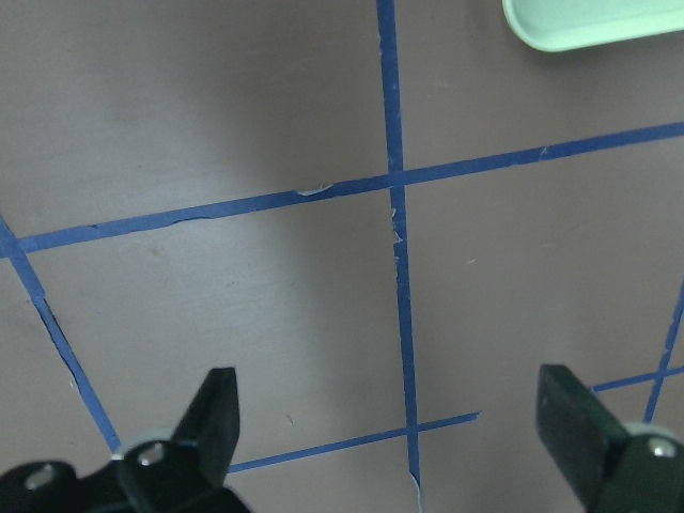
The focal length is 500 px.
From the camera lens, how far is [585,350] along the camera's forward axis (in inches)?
16.89

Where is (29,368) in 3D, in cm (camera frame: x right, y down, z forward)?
(-22.2, 7.8, 34.3)

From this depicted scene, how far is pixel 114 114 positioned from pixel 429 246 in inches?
8.34

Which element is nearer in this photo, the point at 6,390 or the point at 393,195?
the point at 393,195

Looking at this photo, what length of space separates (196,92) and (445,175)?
0.524 ft

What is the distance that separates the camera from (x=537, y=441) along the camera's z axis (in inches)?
18.98

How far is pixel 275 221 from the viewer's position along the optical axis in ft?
1.053

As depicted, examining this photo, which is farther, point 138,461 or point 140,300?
point 140,300

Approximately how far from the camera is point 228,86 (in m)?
0.277

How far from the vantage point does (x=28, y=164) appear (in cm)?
27.9

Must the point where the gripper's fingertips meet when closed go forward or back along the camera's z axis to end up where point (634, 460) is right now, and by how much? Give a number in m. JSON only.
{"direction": "back", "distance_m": 0.064}

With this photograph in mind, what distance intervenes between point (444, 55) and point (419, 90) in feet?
0.077

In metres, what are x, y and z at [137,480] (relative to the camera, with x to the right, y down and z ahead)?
(-0.039, 0.041, 0.091)

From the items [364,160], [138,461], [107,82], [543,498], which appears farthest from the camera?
[543,498]

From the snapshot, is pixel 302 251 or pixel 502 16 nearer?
pixel 502 16

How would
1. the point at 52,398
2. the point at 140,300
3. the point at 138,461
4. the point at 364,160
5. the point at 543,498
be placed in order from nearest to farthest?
the point at 138,461 < the point at 364,160 < the point at 140,300 < the point at 52,398 < the point at 543,498

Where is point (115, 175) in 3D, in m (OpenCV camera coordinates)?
(-0.136, -0.046, 0.290)

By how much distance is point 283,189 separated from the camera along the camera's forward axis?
12.27 inches

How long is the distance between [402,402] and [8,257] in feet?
1.001

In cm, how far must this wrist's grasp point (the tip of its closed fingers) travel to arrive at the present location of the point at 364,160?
18.1

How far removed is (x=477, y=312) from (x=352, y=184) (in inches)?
5.91

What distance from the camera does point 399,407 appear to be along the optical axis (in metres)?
0.425

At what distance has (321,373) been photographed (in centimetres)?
39.0

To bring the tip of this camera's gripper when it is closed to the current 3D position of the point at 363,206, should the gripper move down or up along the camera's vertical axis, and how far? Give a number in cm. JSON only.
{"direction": "up", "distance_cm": 7.0}

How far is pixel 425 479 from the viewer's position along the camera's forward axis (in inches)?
18.96

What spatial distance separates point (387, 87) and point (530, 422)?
13.43 inches

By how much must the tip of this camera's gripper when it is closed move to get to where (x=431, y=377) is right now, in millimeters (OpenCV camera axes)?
(55, 63, 255)
